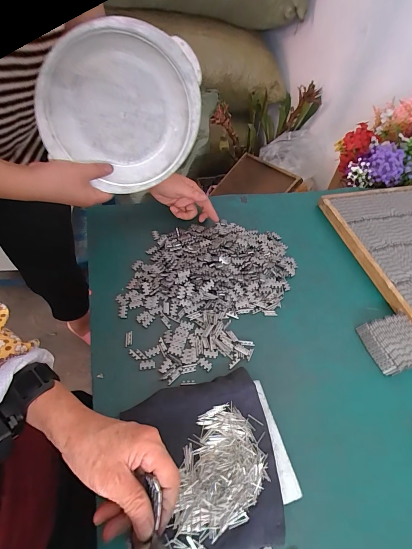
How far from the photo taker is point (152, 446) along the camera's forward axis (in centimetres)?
27.0

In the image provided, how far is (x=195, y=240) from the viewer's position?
0.546 m

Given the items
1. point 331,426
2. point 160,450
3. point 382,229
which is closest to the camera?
point 160,450

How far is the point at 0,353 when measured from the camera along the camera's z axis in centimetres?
30.7

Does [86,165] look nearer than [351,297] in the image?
Yes

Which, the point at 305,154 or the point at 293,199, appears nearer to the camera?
the point at 293,199

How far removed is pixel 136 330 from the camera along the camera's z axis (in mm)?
446

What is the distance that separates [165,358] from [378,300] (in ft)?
1.282

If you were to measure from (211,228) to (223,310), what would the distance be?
0.186 meters

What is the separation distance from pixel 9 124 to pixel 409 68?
4.436 ft

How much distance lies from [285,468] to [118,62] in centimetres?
56.2

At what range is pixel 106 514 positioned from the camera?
0.273 meters

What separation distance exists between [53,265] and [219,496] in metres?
0.713

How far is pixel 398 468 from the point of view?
0.372m

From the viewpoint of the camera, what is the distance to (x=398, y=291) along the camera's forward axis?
1.640 ft

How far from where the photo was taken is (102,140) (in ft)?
1.443

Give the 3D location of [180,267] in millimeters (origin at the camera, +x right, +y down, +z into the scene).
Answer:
(-43, -12, 495)

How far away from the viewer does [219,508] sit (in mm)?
318

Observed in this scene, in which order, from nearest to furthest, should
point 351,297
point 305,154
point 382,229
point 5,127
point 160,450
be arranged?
point 160,450
point 5,127
point 351,297
point 382,229
point 305,154

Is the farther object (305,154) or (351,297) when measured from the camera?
(305,154)

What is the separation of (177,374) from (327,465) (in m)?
0.225

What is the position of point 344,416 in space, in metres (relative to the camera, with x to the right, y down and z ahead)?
(0.193, 0.197, 0.401)

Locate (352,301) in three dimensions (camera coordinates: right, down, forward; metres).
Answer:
(0.265, 0.049, 0.519)
